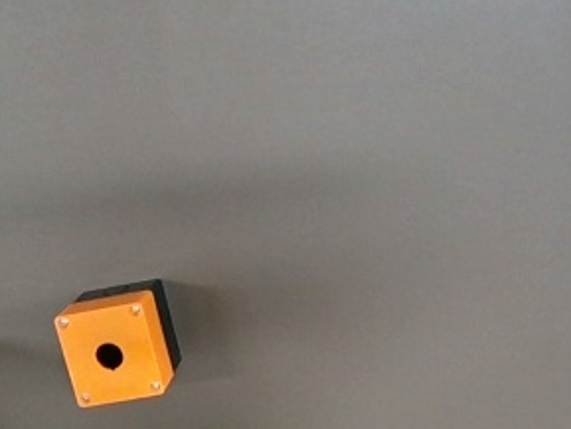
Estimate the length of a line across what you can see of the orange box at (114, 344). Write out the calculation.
Real size ~ 8.8 cm
Opposite edges: (64, 354), (175, 334)
Size in the image = sqrt((175 - 64)**2 + (354 - 334)**2) = 113 px
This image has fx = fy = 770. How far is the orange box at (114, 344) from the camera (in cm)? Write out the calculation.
Depth = focal length * real size / size in the image = 770 * 8.8 / 113 = 60.0 cm
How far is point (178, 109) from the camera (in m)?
0.615
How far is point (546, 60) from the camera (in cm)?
59.6
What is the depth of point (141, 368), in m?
0.596
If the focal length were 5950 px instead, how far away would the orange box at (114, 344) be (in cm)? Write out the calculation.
Depth = focal length * real size / size in the image = 5950 * 8.8 / 113 = 463.4 cm
